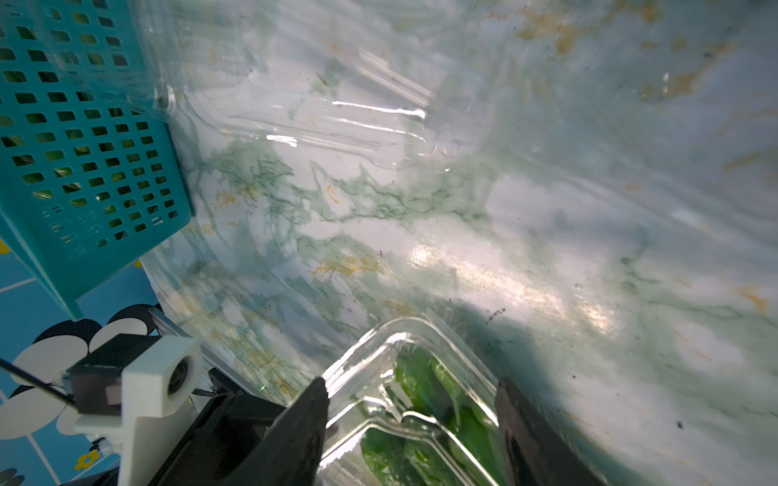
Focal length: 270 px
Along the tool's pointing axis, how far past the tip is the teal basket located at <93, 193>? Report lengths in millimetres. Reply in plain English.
The remaining forward travel before the fingers are even with the teal basket located at <93, 193> is 131 mm.
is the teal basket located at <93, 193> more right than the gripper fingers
nope
